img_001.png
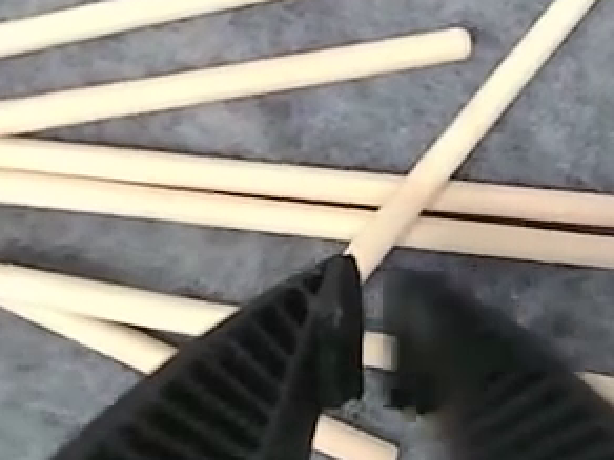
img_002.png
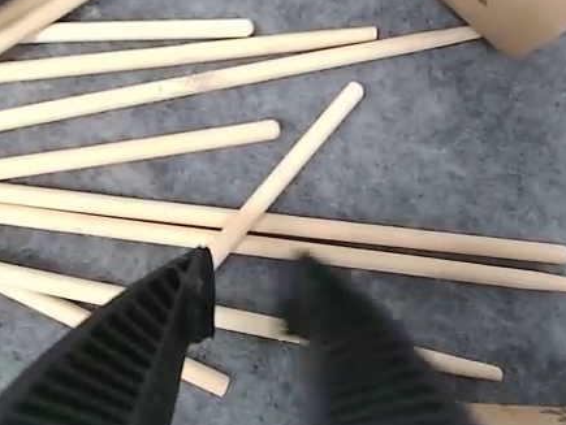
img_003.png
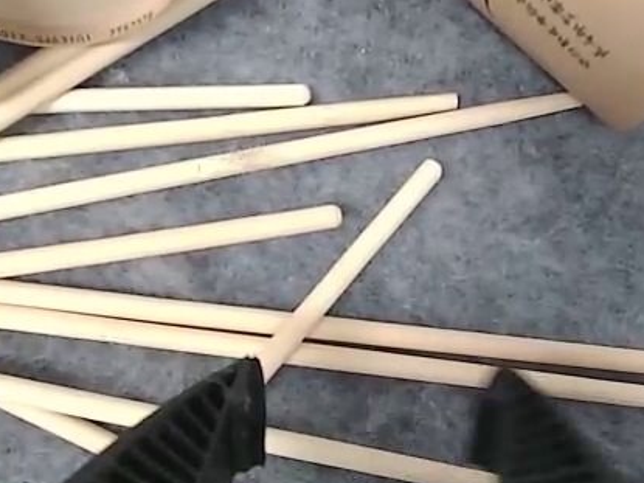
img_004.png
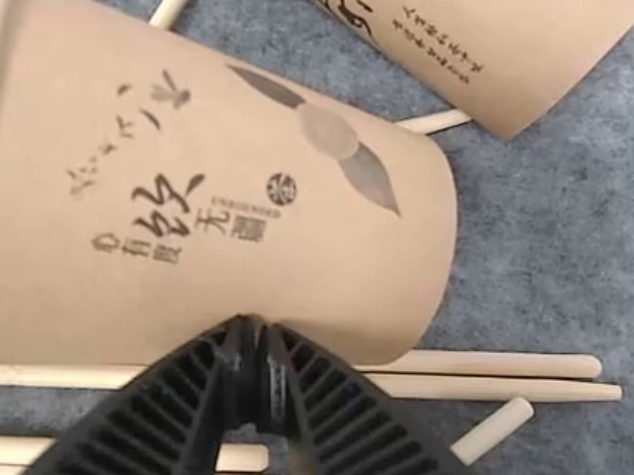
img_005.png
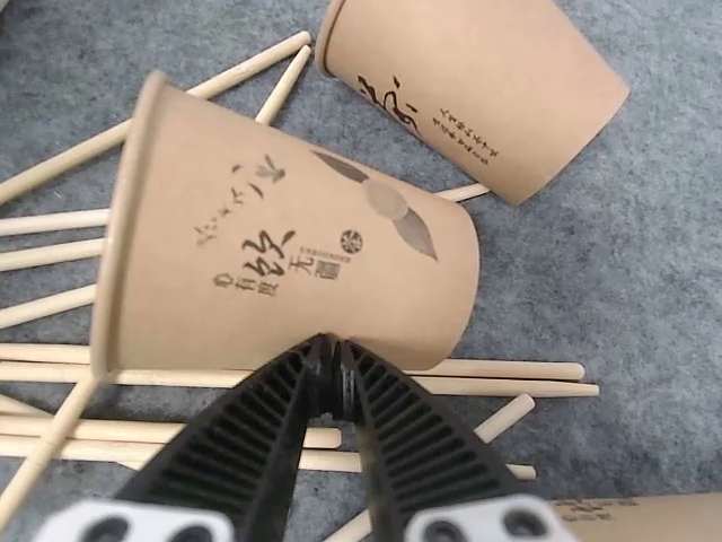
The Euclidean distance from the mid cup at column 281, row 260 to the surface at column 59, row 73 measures 5.7 inches.
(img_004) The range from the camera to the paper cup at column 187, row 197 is 4.2 inches.
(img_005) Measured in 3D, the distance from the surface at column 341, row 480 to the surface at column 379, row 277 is 3.0 inches.
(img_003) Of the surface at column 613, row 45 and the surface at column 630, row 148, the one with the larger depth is the surface at column 630, row 148.
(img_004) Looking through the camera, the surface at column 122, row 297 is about 4.3 inches away.
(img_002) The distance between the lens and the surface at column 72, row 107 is 6.4 inches.
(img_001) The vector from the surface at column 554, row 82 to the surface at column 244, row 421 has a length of 3.7 inches.
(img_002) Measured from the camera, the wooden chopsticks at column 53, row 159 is 6.3 inches away.
